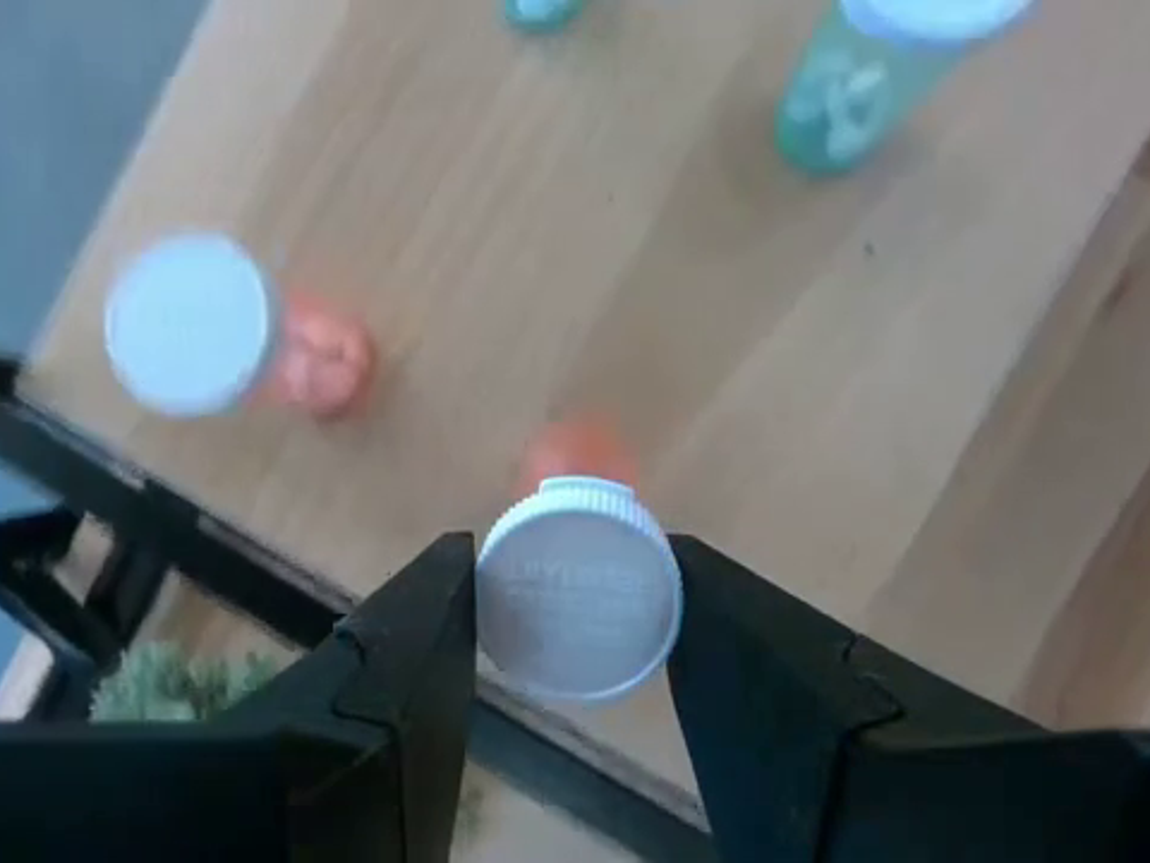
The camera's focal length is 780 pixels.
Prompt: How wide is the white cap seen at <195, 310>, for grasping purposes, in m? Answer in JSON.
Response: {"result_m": 0.027}

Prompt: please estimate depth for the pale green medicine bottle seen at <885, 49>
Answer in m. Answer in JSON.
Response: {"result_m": 0.114}

